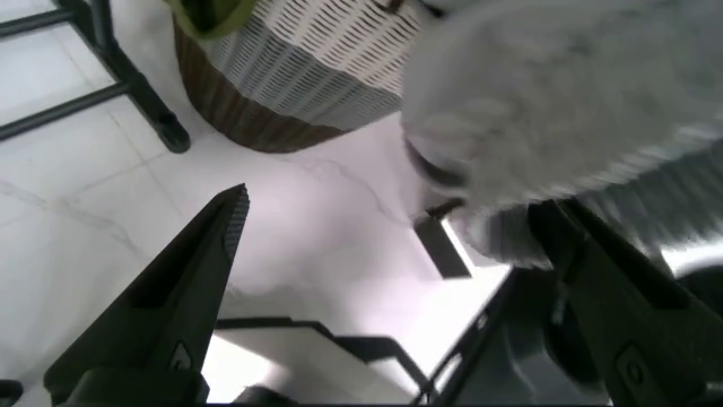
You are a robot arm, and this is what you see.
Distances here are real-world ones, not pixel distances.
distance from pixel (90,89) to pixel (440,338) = 854 mm
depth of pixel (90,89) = 608 mm
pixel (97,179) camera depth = 586 mm
